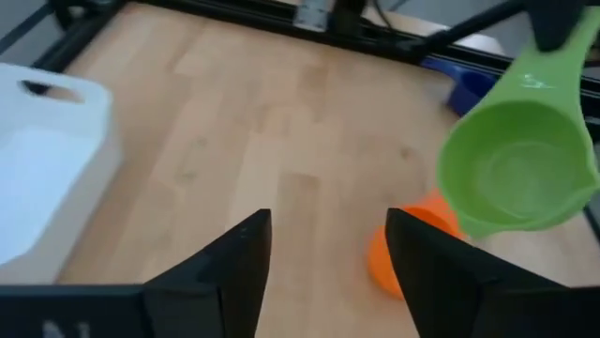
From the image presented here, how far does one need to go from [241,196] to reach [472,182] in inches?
8.70

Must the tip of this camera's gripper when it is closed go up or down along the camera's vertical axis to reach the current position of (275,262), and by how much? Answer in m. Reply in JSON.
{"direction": "down", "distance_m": 0.069}

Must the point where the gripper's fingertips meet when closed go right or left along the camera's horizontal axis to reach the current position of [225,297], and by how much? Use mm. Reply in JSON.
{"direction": "left", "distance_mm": 26}

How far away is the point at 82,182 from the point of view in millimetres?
257

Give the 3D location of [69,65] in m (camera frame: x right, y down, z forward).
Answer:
(-0.303, -0.139, 0.391)

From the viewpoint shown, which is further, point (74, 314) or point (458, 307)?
point (458, 307)

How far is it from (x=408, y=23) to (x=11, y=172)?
639 mm

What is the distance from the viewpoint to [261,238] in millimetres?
87

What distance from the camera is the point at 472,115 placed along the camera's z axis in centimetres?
20.9

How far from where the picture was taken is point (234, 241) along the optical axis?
7.7 cm

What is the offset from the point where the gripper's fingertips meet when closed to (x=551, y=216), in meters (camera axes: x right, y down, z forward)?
(0.134, 0.007, 0.063)

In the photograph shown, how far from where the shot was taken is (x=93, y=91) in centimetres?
28.0

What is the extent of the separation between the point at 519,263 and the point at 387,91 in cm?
29.3

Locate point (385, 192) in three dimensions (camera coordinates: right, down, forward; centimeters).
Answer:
(10.2, 2.4, 37.0)

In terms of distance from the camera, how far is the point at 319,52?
1.666 feet

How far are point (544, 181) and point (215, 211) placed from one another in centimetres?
27.6

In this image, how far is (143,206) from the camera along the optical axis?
0.30 metres

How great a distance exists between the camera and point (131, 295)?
0.114ft

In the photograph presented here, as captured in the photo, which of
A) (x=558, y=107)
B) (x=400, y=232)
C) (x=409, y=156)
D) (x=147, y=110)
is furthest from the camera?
(x=409, y=156)

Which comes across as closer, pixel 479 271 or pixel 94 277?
pixel 479 271

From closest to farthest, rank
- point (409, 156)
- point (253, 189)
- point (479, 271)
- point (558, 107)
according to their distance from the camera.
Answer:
point (479, 271)
point (558, 107)
point (253, 189)
point (409, 156)

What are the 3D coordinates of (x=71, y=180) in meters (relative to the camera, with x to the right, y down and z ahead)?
(-0.187, 0.007, 0.244)

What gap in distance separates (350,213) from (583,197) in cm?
20.8

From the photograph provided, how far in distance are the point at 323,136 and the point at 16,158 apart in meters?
0.33

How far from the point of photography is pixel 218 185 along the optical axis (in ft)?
1.09

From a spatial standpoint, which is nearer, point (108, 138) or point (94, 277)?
point (94, 277)

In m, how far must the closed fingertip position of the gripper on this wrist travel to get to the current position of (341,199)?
0.25
